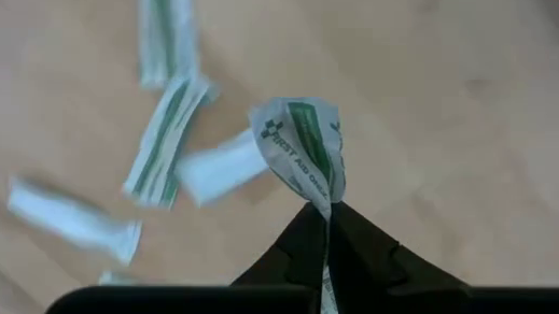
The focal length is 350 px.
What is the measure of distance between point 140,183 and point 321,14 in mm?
146

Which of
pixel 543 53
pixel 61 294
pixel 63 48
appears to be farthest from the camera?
pixel 61 294

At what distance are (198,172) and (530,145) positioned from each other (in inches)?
7.50

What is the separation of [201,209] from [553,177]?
209 mm

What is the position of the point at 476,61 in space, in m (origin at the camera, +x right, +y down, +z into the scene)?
(0.102, -0.049, 0.177)

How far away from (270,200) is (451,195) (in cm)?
10.8

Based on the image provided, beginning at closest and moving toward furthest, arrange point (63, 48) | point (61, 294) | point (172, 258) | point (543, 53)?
point (543, 53) < point (63, 48) < point (172, 258) < point (61, 294)

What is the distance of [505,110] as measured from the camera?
18.4 centimetres

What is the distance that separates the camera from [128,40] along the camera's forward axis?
0.191m

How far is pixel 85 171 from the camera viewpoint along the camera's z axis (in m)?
0.223

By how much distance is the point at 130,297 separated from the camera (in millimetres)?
35

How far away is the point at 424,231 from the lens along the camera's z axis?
21.4 centimetres

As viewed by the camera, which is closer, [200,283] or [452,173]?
[452,173]

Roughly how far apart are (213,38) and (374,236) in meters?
0.147

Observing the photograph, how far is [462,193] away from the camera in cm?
20.3

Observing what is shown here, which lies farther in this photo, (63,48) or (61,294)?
(61,294)

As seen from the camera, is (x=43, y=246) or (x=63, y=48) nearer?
(x=63, y=48)

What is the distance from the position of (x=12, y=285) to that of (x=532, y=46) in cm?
37.3

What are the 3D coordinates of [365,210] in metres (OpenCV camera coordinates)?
(0.053, 0.033, 0.213)

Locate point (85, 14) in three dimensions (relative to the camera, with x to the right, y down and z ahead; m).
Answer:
(-0.104, -0.077, 0.189)

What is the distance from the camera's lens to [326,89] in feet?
0.623

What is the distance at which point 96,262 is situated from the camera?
0.248 meters

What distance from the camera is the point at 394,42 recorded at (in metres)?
0.178
